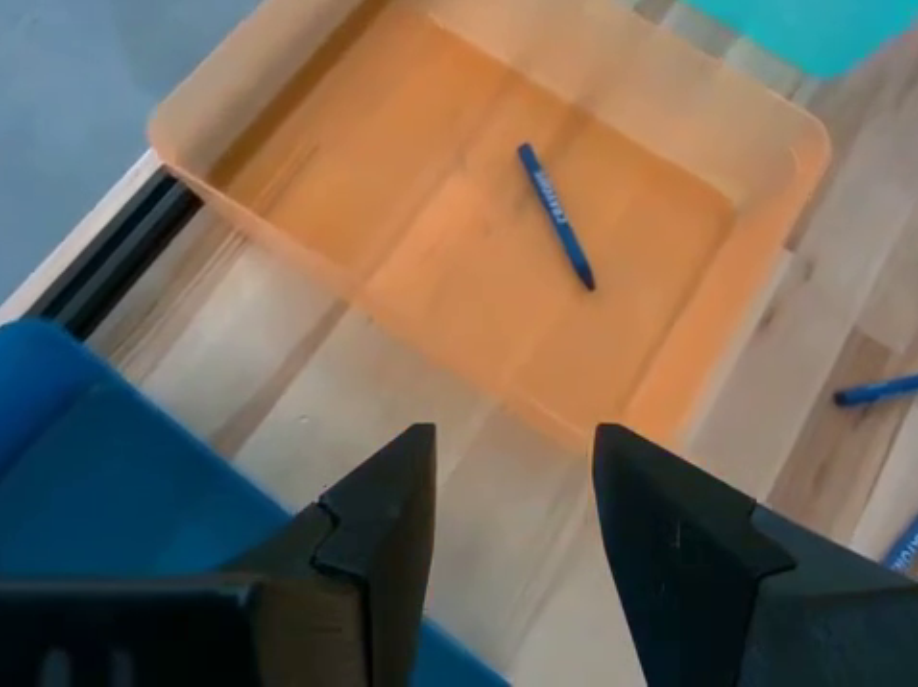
Question: Horizontal and vertical move so the jaws point at the orange bin seen at x=342, y=129 in inches? Roughly is fine.
Answer: 3 inches left; 2 inches up

Question: Does the end effector need a leftward or rightward shift to align with the blue crayon seen at x=869, y=392?
Answer: right

Question: how far away is the orange bin seen at x=342, y=129 from the camera in this shot
[inches] Roughly is fine.
Answer: approximately 13 inches

Question: After a 14 inches push forward along its pointing axis, is the end effector still shy of the blue crayon seen at x=869, y=392?
Answer: nope

